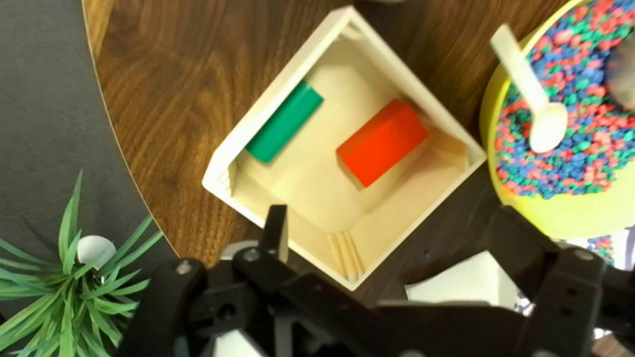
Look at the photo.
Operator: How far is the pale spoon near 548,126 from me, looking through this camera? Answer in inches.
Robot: 11.0in
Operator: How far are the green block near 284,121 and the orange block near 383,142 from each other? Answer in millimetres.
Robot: 75mm
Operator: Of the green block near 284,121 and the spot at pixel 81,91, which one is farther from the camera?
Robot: The spot at pixel 81,91
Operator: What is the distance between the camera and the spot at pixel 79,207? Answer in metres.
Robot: 0.910m
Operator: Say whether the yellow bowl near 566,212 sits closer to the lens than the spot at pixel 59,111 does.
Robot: Yep
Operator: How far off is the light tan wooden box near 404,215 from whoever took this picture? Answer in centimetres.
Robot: 27.4cm
